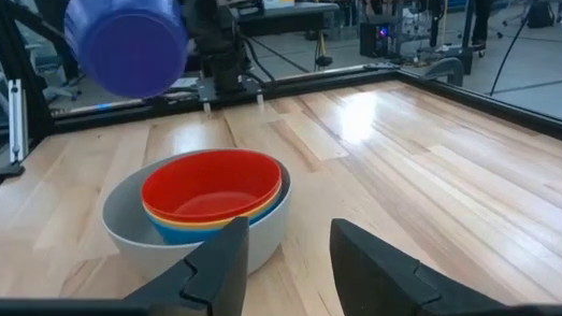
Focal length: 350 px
Range to the red bowl at 211,186? (in inches) Answer in JSON. -> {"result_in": 13}
Range to the spot at 323,297? (in inches) Answer in JSON. -> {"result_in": 10}
Range to the spot at 47,276? (in inches) Answer in JSON. -> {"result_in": 12}
Range to the spot at 140,111? (in inches) Answer in JSON. -> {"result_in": 28}
Range to the spot at 551,204? (in inches) Answer in JSON. -> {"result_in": 14}
Range to the spot at 234,70? (in inches) Answer in JSON. -> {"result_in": 28}
